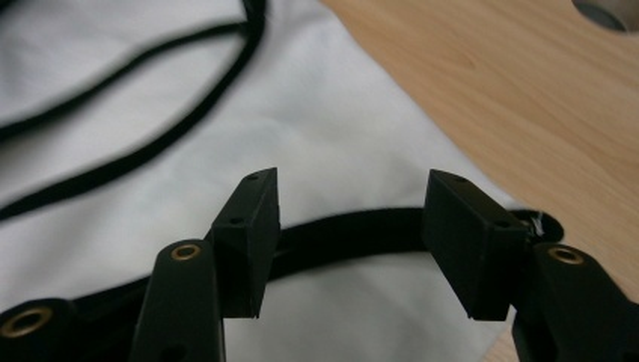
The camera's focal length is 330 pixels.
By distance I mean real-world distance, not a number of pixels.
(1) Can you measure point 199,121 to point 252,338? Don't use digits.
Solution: four inches
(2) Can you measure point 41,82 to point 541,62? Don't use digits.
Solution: ten inches
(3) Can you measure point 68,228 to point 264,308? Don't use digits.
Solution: three inches
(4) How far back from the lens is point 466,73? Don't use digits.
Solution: seven inches
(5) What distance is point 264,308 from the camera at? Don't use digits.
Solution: five inches
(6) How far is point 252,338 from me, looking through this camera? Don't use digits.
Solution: four inches
